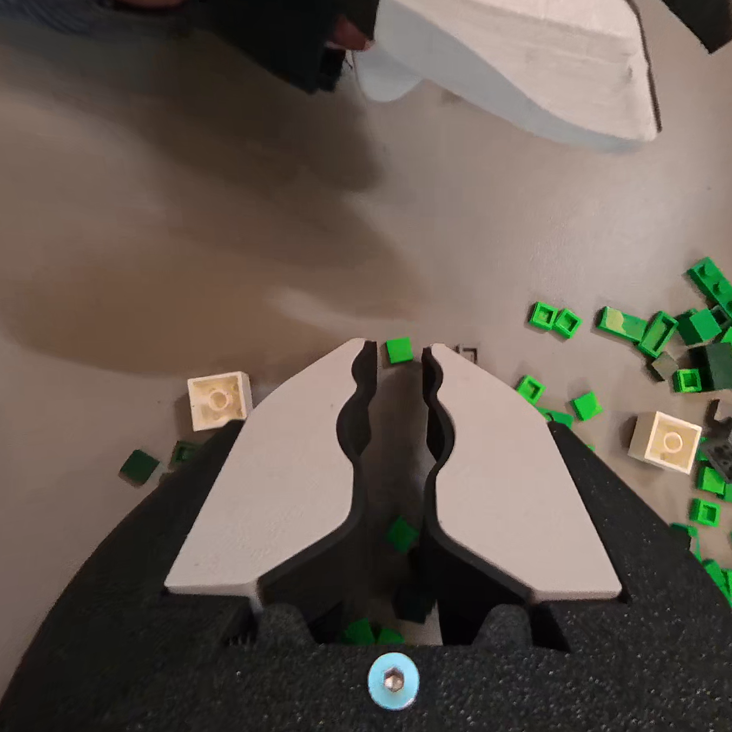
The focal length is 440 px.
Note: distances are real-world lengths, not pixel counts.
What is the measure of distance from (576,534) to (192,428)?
0.396 ft

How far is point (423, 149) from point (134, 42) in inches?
4.28

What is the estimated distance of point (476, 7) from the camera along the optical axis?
0.067 meters

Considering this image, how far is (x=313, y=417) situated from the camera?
0.314ft

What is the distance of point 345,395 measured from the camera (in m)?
0.101

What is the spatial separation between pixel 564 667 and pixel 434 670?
1.5 cm

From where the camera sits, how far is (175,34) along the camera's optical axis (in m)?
0.166

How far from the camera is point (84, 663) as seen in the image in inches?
2.19

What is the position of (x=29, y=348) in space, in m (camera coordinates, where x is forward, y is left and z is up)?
(0.151, 0.108, 0.005)

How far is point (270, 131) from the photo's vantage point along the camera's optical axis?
161mm

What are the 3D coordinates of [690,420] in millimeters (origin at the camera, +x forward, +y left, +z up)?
(145, -116, -20)

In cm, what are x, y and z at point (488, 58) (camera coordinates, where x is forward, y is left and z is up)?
(7.2, -2.1, 5.0)

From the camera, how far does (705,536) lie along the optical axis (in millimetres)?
140

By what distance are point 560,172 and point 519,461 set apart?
12.5 cm

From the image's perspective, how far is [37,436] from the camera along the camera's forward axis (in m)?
0.147

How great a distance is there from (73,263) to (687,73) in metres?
0.235

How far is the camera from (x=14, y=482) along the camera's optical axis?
145mm

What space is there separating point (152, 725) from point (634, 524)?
0.071 metres
